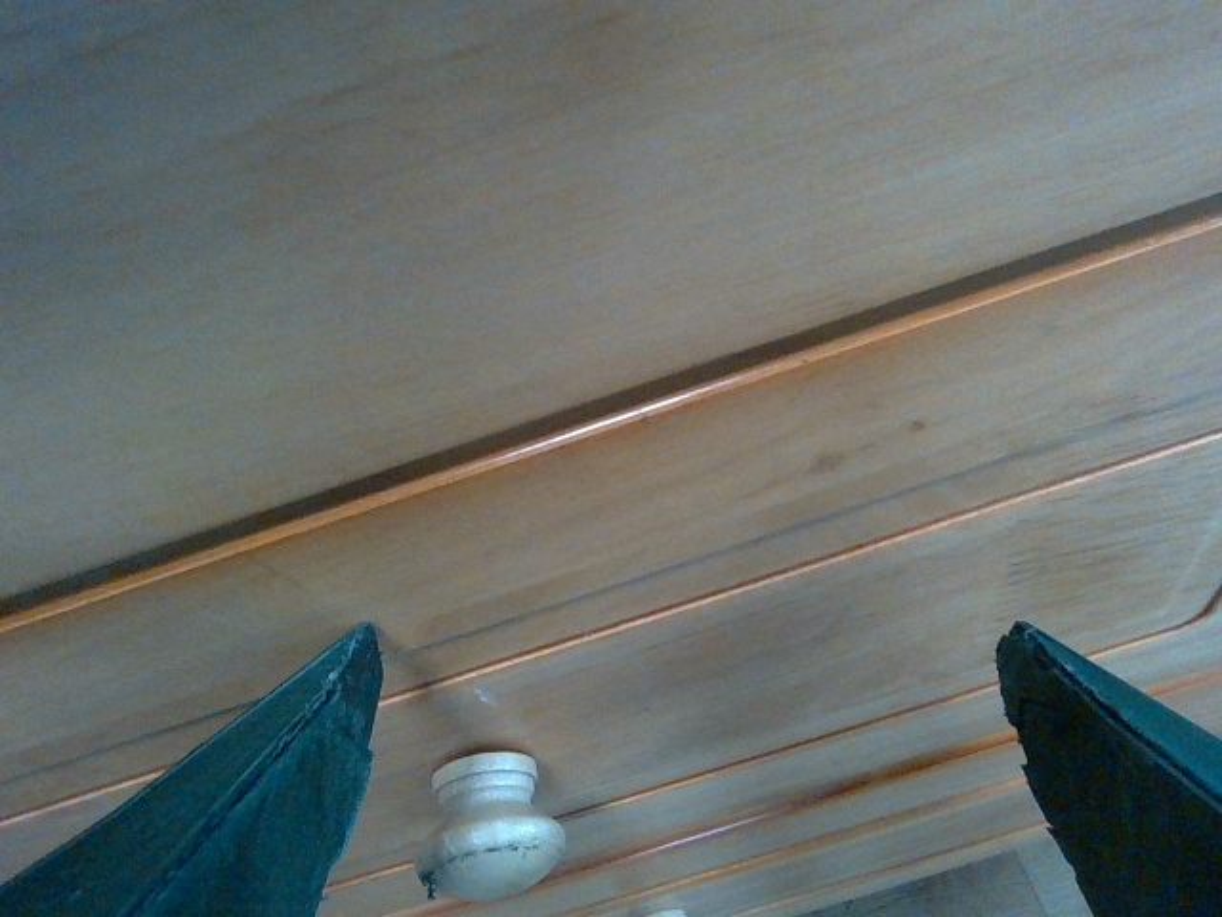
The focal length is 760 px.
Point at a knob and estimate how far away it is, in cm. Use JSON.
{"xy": [493, 826], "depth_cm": 12.7}
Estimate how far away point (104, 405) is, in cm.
6.9
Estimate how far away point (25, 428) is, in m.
0.069
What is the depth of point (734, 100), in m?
0.061
